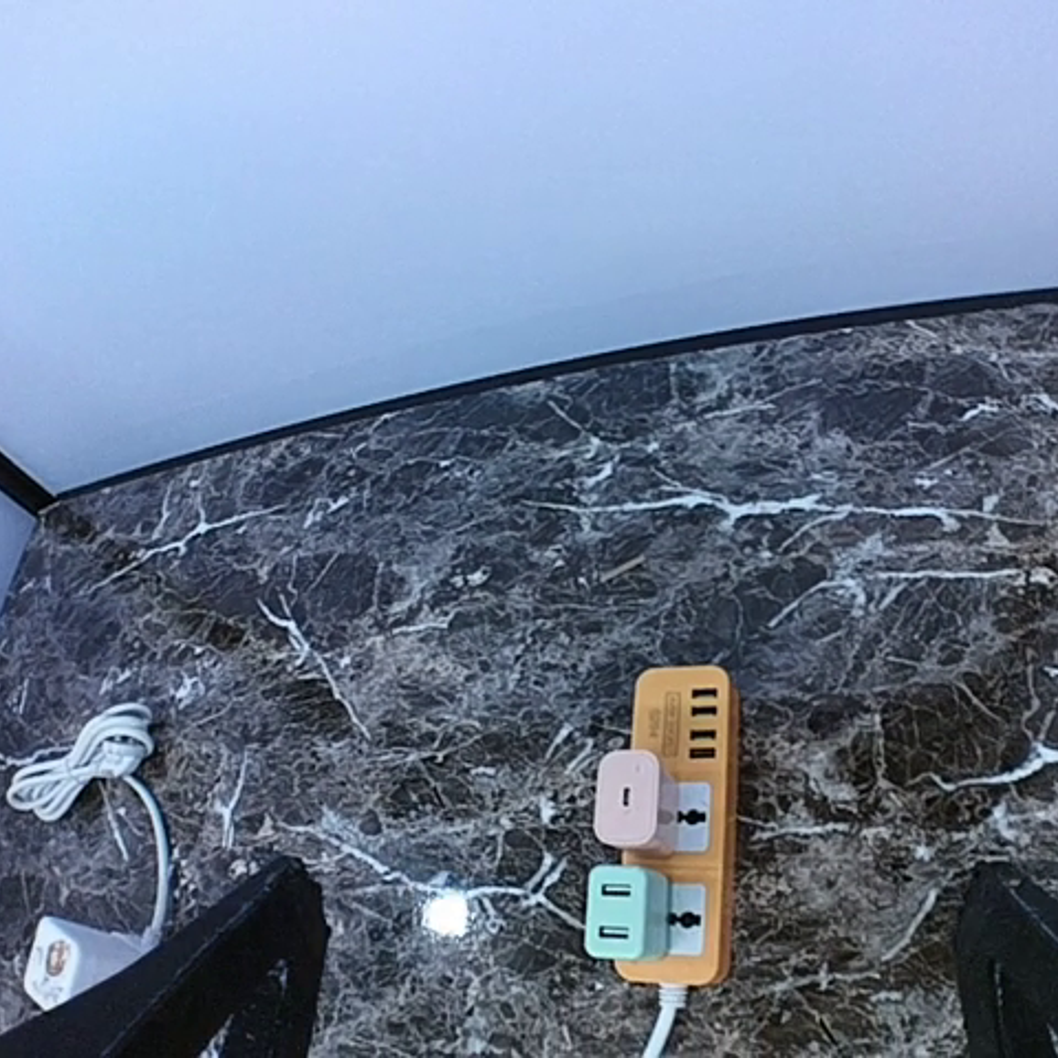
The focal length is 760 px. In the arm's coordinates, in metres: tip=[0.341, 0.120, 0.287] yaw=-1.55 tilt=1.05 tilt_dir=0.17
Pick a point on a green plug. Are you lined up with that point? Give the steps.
Green plug: at (629, 898)
Where the gripper would land if lowered vertically: (792, 954)
Offset right in the picture ~ -0.060 m
Offset up in the picture ~ 0.024 m
Picture right, in the arm's axes = (cos(yaw), sin(yaw)) = (cos(-1.55), sin(-1.55)) = (0.021, -1.000)
Picture up, in the arm's axes = (-sin(yaw), cos(yaw)) = (1.000, 0.021)
Move = offset right * picture right + offset up * picture up = -0.060 * (0.021, -1.000) + 0.024 * (1.000, 0.021) = (0.023, 0.061) m
Goal = tip + move = (0.341, 0.120) + (0.023, 0.061) = (0.364, 0.181) m
Length of the move = sqrt(0.023**2 + 0.061**2) = 0.065 m
Lined up (within 0.02 m)? 0.065 >= 0.02, so no
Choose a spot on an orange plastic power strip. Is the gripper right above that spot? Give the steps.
Orange plastic power strip: at (684, 706)
Where the gripper would land if lowered vertically: (792, 954)
Offset right in the picture ~ -0.044 m
Offset up in the picture ~ 0.124 m
Picture right, in the arm's axes = (cos(yaw), sin(yaw)) = (cos(-1.55), sin(-1.55)) = (0.021, -1.000)
Picture up, in the arm's axes = (-sin(yaw), cos(yaw)) = (1.000, 0.021)
Move = offset right * picture right + offset up * picture up = -0.044 * (0.021, -1.000) + 0.124 * (1.000, 0.021) = (0.123, 0.047) m
Goal = tip + move = (0.341, 0.120) + (0.123, 0.047) = (0.464, 0.167) m
Length of the move = sqrt(0.123**2 + 0.047**2) = 0.132 m
Lined up (within 0.02 m)? 0.132 >= 0.02, so no
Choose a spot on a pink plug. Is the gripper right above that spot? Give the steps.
Pink plug: at (633, 814)
Where the gripper would land if lowered vertically: (792, 954)
Offset right in the picture ~ -0.059 m
Offset up in the picture ~ 0.061 m
Picture right, in the arm's axes = (cos(yaw), sin(yaw)) = (cos(-1.55), sin(-1.55)) = (0.021, -1.000)
Picture up, in the arm's axes = (-sin(yaw), cos(yaw)) = (1.000, 0.021)
Move = offset right * picture right + offset up * picture up = -0.059 * (0.021, -1.000) + 0.061 * (1.000, 0.021) = (0.060, 0.060) m
Goal = tip + move = (0.341, 0.120) + (0.060, 0.060) = (0.401, 0.180) m
Length of the move = sqrt(0.060**2 + 0.060**2) = 0.085 m
Lined up (within 0.02 m)? 0.085 >= 0.02, so no
